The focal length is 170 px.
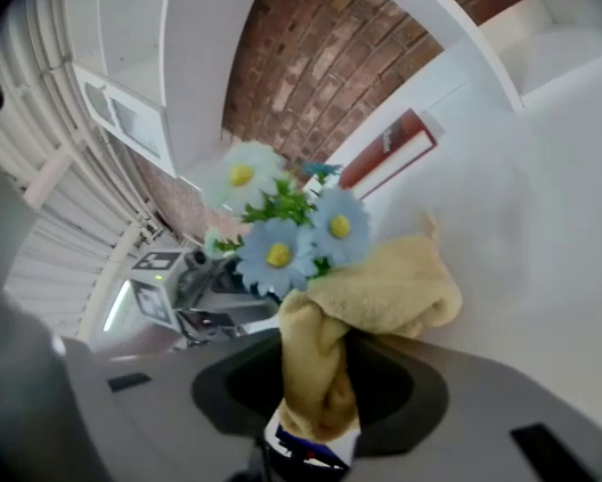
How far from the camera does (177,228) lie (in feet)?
10.317

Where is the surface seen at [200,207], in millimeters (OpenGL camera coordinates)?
(-1042, 338, -1652)

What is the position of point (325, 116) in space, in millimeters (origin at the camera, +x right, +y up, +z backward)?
(73, 411, -493)

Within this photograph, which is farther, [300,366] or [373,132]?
[373,132]

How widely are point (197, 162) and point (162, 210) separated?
2.782 m

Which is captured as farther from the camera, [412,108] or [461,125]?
[412,108]

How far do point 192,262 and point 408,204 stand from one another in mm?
297

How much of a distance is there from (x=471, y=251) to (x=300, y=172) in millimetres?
742

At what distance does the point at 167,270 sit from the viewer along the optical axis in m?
0.167

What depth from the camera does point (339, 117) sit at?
47.8 cm

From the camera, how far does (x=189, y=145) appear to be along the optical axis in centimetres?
50.9

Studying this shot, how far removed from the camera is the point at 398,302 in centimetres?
7.6

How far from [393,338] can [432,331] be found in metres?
0.072

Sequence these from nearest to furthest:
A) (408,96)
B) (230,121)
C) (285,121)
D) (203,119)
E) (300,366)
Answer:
1. (300,366)
2. (408,96)
3. (203,119)
4. (285,121)
5. (230,121)

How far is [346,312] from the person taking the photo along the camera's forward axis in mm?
82

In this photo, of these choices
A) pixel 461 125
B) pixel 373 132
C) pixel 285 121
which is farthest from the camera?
pixel 285 121

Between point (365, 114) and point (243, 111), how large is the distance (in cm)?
47.1

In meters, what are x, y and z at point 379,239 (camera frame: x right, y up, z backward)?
(0.111, 0.002, -0.231)

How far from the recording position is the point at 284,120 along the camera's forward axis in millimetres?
562

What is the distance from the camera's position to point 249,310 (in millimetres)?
158

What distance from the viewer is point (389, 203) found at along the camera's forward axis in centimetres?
25.1

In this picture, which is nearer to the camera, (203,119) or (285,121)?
(203,119)

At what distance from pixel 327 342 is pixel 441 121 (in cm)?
38.5
